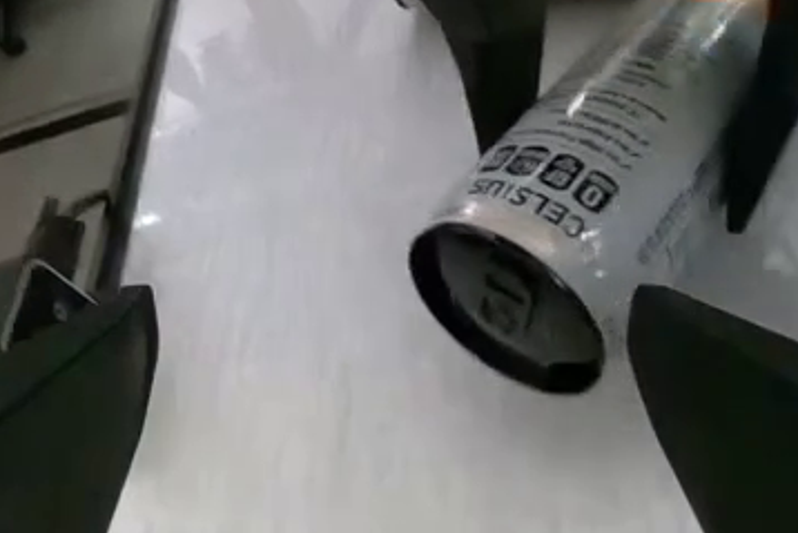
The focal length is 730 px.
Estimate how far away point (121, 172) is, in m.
0.364
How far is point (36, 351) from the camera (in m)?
0.080
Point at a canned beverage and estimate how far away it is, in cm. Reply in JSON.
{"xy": [580, 208], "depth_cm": 16.3}
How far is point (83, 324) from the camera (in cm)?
8.9
